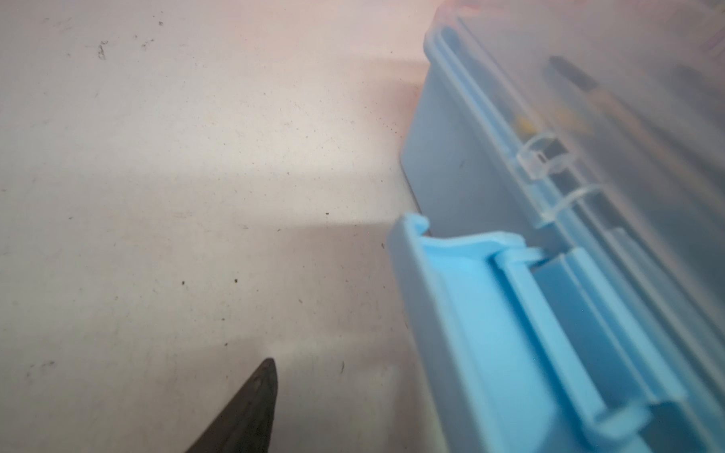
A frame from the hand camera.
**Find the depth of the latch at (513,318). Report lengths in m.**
0.070 m from the camera.

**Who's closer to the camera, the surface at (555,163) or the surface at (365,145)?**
The surface at (555,163), I think.

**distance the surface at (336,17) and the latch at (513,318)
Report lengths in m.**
roughly 0.312 m

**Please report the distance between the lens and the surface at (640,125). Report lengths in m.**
Maybe 0.064 m.

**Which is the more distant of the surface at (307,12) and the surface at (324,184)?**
The surface at (307,12) is deeper.

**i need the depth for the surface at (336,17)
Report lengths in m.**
About 0.275 m from the camera.

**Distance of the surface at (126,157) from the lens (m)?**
Looks like 0.141 m.

